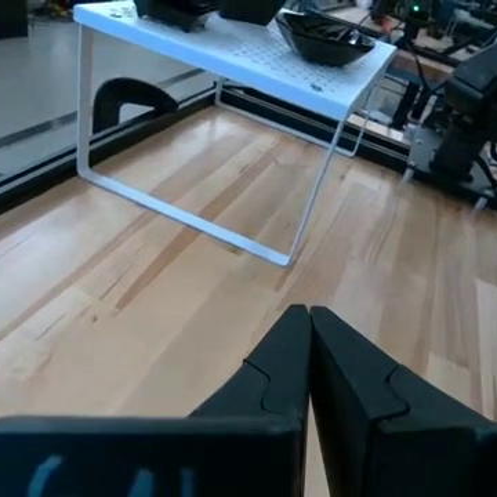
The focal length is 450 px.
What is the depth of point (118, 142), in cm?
48.8
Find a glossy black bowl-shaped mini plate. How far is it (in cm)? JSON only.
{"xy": [323, 40], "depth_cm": 37.1}
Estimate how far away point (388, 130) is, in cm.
74.0
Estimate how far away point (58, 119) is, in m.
2.262
